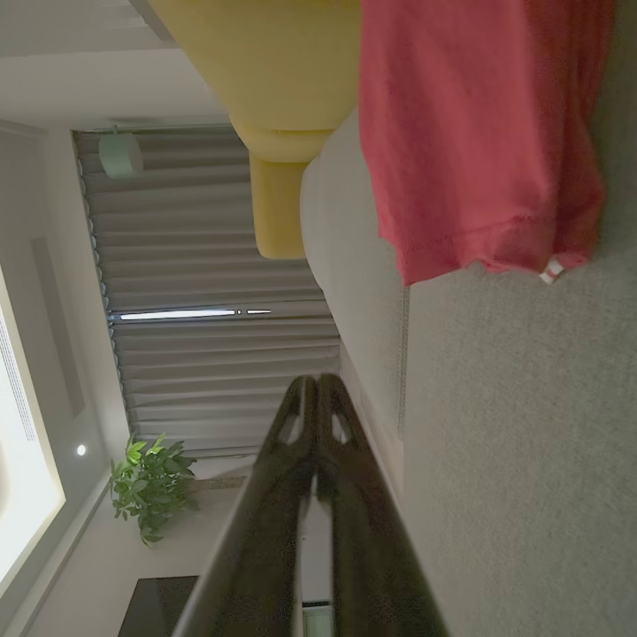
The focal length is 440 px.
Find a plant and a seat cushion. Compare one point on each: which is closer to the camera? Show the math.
Plant: at (152, 476), depth ≈ 332.4 cm
Seat cushion: at (372, 312), depth ≈ 66.2 cm
Comparison: 66.2 < 332.4
Answer: seat cushion
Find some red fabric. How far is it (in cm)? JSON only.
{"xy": [478, 67], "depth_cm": 15.5}
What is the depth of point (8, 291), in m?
2.882
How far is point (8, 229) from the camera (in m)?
2.895
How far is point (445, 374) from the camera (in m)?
0.290
